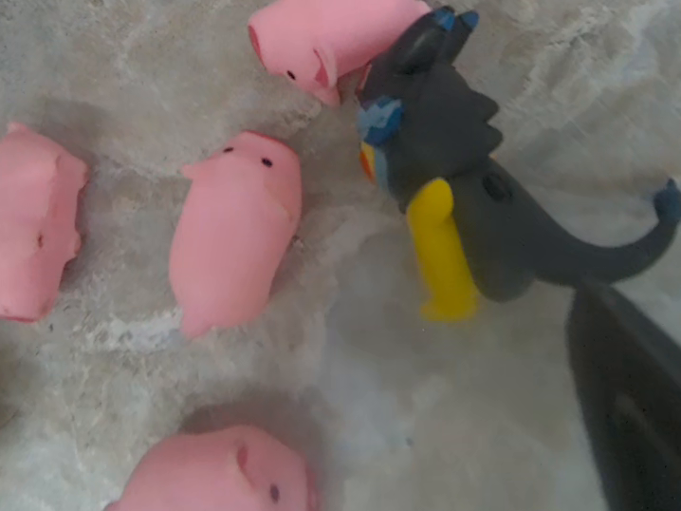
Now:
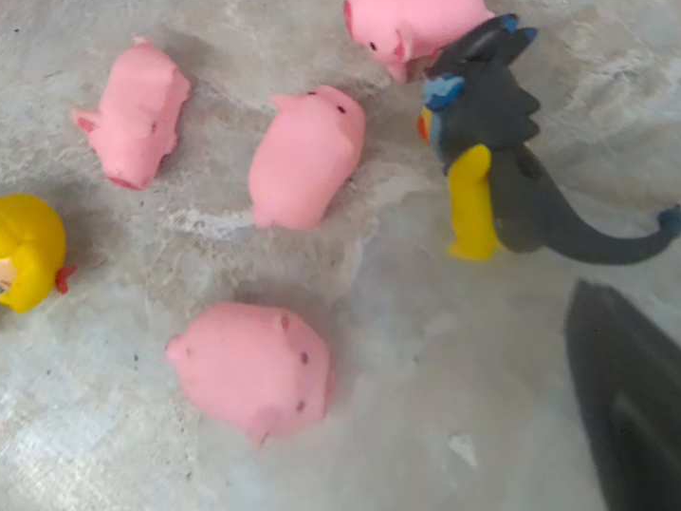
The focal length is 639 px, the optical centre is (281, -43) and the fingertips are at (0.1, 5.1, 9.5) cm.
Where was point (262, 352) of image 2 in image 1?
[219, 503]
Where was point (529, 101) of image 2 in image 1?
[484, 103]
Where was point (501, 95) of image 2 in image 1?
[450, 104]
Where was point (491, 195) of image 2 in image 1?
[461, 236]
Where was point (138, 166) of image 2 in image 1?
[31, 293]
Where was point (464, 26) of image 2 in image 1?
[392, 29]
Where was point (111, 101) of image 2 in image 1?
out of view
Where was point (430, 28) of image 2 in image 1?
[353, 38]
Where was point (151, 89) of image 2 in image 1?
[29, 193]
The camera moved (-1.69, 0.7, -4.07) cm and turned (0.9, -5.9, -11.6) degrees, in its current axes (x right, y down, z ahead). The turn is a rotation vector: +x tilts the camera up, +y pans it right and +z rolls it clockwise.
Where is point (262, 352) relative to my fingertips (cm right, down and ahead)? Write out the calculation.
Match in image 1: (219, 503)
Lens distortion: small
Without the rotation = (219, 503) rotated by (-0.9, 5.9, 11.6) degrees = (175, 496)
Shift in y = 496 - 352 = 144 px
Pixels from centre = 496 - (-43) = 539 px
Depth = (focal length · move down - pixels from centre · move ahead) / shift = (639 · 0.7 - 539 · (-4.07)) / 144 = (447.3 - (-2193.73)) / 144 = 2641.03 / 144 = 18.3 cm
Right of the camera ≈ -0.5 cm
Down from the camera ≈ 10.6 cm
Offset = (right, down, depth) - fingertips = (-0.5, 10.6, 18.3) - (0.1, 5.1, 9.5) = (-0.6, 5.5, 8.8) cm
Would closing now pinch that exact spot? no
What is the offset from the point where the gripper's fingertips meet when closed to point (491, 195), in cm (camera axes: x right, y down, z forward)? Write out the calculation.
Match in image 1: (461, 236)
Lens distortion: small
Without the rotation = (461, 236) rotated by (-0.9, 5.9, 11.6) degrees = (471, 295)
Shift in y = 295 - 195 = 100 px
Pixels from centre = 295 - (-43) = 338 px
Depth = (focal length · move down - pixels from centre · move ahead) / shift = (639 · 0.7 - 338 · (-4.07)) / 100 = (447.3 - (-1375.66)) / 100 = 1822.96 / 100 = 18.2 cm
Right of the camera ≈ 6.1 cm
Down from the camera ≈ 6.4 cm
Offset = (right, down, depth) - fingertips = (6.1, 6.4, 18.2) - (0.1, 5.1, 9.5) = (6.0, 1.3, 8.7) cm
Would closing now pinch that exact spot? no
